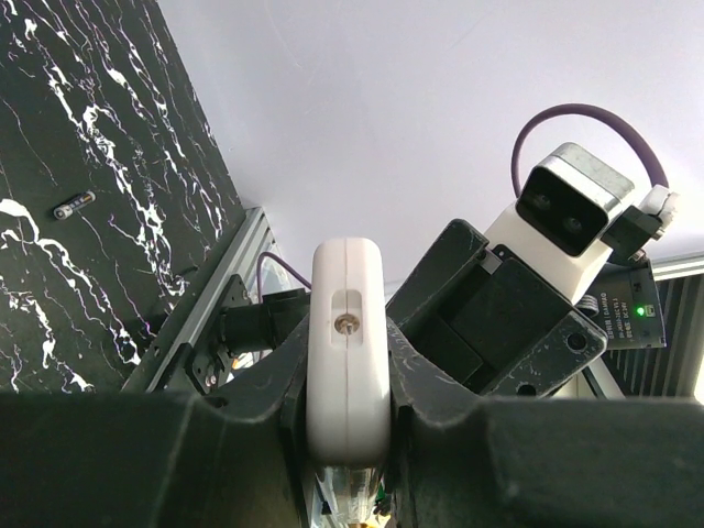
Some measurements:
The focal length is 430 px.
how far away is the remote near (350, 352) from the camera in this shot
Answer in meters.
Approximately 0.084 m.
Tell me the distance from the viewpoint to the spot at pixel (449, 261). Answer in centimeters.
Estimated at 22.0 cm.
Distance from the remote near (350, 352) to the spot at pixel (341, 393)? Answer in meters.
Looks like 0.008 m.
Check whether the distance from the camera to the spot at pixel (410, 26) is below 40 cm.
no
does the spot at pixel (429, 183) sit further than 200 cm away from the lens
no
